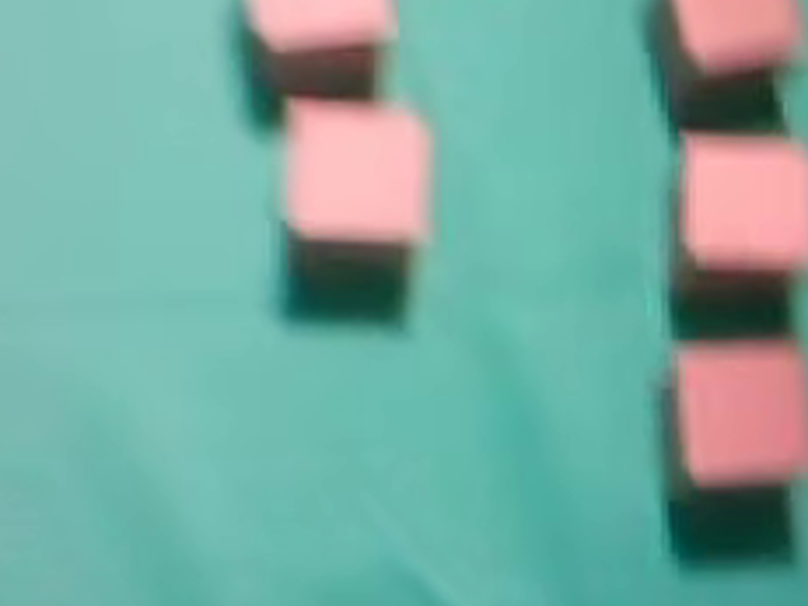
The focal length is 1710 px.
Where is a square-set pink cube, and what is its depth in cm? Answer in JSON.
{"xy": [743, 390], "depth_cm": 39.9}
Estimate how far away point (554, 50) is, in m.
0.448
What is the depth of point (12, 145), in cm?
42.0
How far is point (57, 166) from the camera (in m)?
0.420
